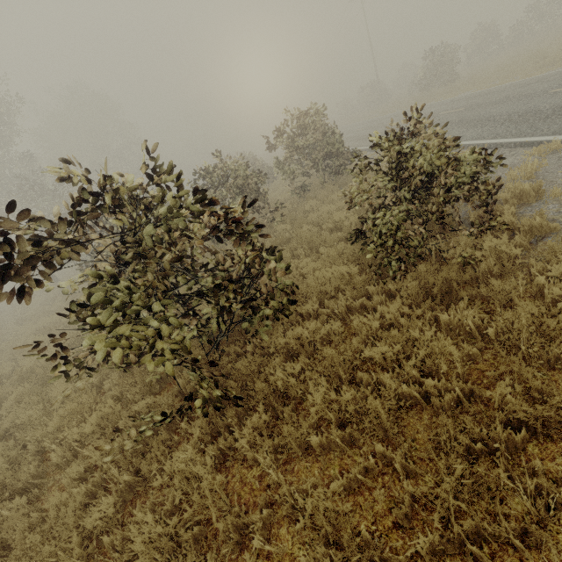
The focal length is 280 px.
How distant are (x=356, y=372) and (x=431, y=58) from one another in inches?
1204

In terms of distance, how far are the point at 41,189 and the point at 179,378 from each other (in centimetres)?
2260

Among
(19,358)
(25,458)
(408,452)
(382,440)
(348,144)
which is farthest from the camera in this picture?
(348,144)

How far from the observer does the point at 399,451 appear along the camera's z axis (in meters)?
2.72

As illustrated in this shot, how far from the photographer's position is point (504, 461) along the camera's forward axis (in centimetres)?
236

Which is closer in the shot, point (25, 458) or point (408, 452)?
point (408, 452)

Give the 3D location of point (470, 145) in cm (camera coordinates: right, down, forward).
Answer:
(620, -445, 921)

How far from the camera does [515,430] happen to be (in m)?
2.66

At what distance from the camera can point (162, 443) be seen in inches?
171

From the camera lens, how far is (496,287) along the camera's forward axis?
382 cm

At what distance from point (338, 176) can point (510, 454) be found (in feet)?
38.7

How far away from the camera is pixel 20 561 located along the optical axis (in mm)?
3197

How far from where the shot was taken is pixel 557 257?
380cm

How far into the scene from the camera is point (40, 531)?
3.64 meters

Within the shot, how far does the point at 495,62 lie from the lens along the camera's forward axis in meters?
22.5

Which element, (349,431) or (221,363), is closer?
(349,431)

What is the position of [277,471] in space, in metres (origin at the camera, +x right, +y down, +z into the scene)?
(-0.04, 2.16, 3.20)

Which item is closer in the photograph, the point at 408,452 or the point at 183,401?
the point at 408,452

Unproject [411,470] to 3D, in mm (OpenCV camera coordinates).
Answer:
(1274, 1849, 2746)

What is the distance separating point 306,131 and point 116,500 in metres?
12.5

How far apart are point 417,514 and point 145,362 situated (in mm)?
2930

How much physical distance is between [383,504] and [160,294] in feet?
10.4

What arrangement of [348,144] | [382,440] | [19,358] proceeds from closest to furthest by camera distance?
[382,440]
[19,358]
[348,144]
